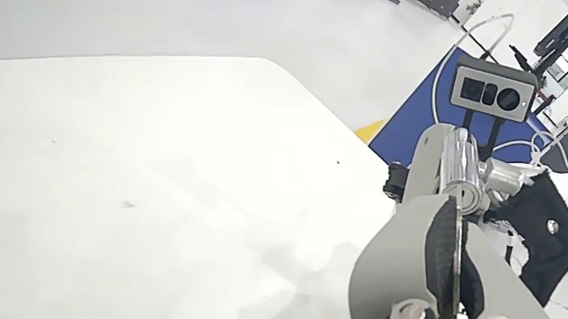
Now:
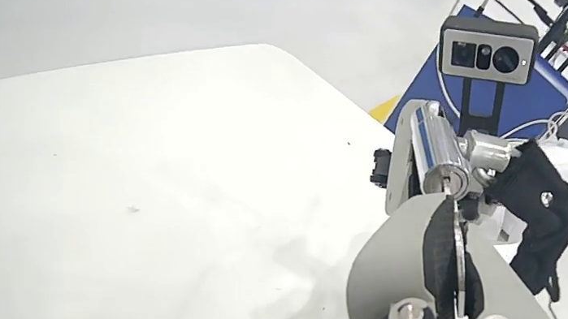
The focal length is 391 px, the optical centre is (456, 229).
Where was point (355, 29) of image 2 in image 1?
[341, 54]
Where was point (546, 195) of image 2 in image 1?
[552, 223]
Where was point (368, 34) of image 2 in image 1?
[353, 60]
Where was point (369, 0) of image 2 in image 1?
[357, 28]
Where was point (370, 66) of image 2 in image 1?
[353, 91]
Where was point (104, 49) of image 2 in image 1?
[85, 42]
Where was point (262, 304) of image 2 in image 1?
[249, 311]
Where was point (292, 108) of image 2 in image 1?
[286, 123]
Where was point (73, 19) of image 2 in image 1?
[57, 8]
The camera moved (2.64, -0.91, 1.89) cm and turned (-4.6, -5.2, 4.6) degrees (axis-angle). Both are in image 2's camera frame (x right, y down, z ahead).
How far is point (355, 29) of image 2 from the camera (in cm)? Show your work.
Match in image 1: (341, 54)
Lens distortion: small
Without the rotation = (341, 54) rotated by (4.6, 5.2, -4.6) degrees = (360, 28)
Shift in x = 360 − 355 = 5 px, too small to triangulate
Depth by eye ≈ 299.9 cm
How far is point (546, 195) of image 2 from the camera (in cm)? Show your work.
Match in image 1: (552, 223)
Lens distortion: small
Without the rotation = (552, 223) rotated by (4.6, 5.2, -4.6) degrees = (589, 182)
Shift in x = 589 − 546 = 43 px
Pixels from centre = 589 − 456 = 133 px
Depth = (focal length × move right − pixels from centre × move ahead) / shift = (391 × 2.64 − 133 × 1.89) / 43 = (1032.24 − 251.37) / 43 = 780.87 / 43 = 18.2 cm
